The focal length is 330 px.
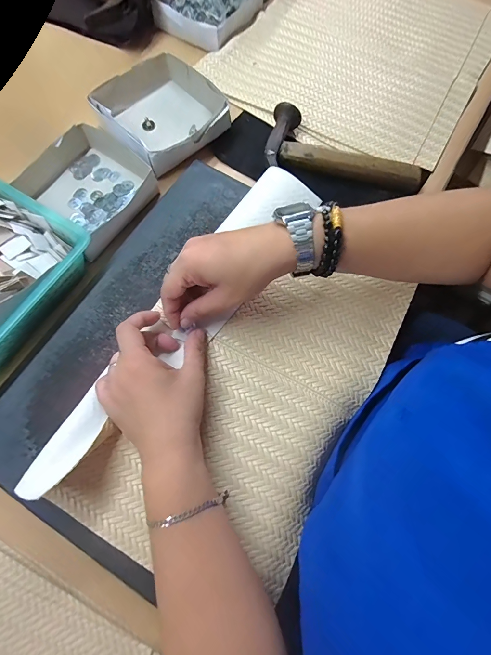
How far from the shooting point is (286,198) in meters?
0.354

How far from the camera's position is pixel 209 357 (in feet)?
1.117

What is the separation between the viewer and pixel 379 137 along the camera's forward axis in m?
0.453

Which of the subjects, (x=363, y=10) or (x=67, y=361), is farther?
(x=363, y=10)

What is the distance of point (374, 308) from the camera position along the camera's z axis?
0.359 m

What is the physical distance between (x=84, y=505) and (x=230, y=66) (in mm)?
587

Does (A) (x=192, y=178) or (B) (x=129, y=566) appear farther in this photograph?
(A) (x=192, y=178)

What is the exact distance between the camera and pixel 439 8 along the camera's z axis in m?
0.538

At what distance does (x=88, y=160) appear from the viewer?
0.439m

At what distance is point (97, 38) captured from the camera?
0.510 m

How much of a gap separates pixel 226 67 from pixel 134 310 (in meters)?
0.398

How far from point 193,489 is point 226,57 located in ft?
1.894

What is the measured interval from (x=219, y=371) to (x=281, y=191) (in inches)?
7.97

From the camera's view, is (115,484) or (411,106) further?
(411,106)

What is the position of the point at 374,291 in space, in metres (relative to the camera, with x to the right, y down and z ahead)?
(0.143, -0.040, 0.365)

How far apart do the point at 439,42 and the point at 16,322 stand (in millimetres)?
700

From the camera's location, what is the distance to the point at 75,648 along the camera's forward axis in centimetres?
26.7

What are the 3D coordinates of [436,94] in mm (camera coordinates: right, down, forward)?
(276, -337, 478)

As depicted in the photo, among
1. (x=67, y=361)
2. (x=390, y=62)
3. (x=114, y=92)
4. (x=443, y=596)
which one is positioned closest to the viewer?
(x=443, y=596)

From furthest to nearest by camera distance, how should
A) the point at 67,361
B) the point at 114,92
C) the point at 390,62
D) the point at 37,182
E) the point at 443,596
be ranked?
the point at 390,62 → the point at 114,92 → the point at 37,182 → the point at 67,361 → the point at 443,596

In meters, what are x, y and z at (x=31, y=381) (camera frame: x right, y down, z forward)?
(-0.211, 0.053, 0.325)

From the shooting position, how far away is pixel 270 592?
0.282 metres

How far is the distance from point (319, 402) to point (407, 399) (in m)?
0.101
